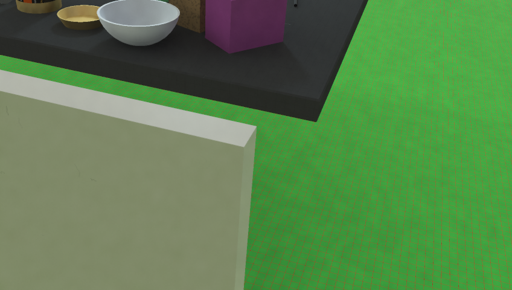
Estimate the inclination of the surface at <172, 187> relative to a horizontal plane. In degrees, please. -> about 90 degrees
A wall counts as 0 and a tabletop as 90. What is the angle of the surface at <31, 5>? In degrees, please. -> about 1 degree
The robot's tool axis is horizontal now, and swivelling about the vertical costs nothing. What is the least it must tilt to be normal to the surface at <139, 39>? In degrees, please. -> about 37 degrees
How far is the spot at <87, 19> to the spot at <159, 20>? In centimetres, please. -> about 11cm
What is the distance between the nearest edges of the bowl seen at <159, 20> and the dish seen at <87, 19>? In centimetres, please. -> about 2cm
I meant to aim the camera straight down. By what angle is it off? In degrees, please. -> about 57 degrees
